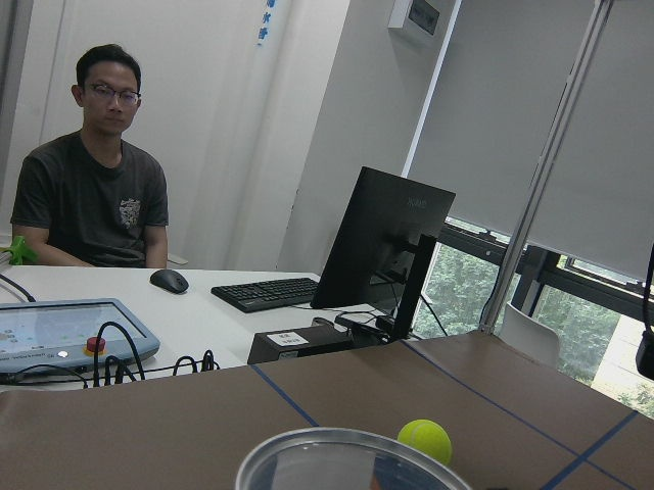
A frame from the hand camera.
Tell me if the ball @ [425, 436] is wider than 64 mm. No
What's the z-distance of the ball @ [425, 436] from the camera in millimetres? 588
